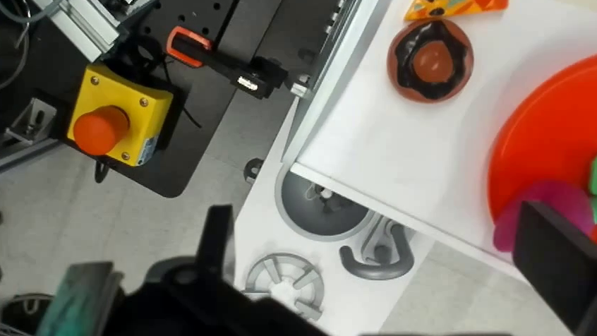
Input: Roughly how far is point (147, 61) from point (490, 83) in the actual scene?
a) 62.9 centimeters
b) 31.6 centimeters
c) 15.9 centimeters
Output: b)
Input: Guess how far point (284, 54) is from the lens.
a) 226.1 centimeters
b) 114.3 centimeters
Output: b)
Input: Say how far point (272, 169) is from point (205, 96).
a) 31.7 centimeters
b) 16.2 centimeters
Output: a)
Input: depth of point (272, 169)
a) 280.5 centimeters
b) 185.9 centimeters
c) 123.2 centimeters
d) 81.6 centimeters
Output: d)
Input: What distance separates point (205, 96) from the camera?
a) 106.5 centimeters
b) 51.2 centimeters
c) 73.8 centimeters
d) 35.5 centimeters
Output: b)
